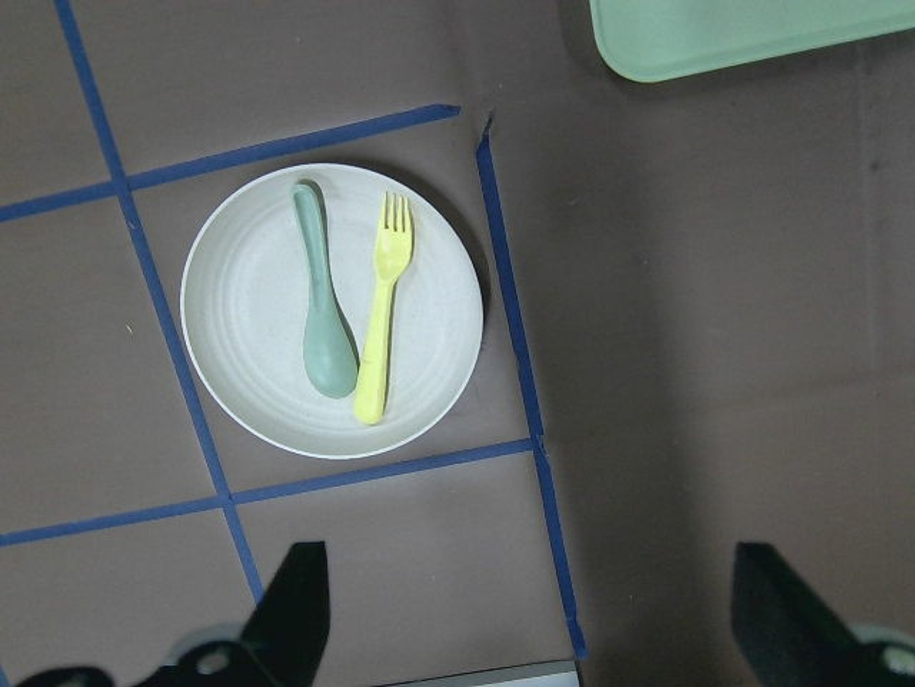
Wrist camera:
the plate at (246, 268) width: 20.5 centimetres
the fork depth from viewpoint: 44.3 centimetres
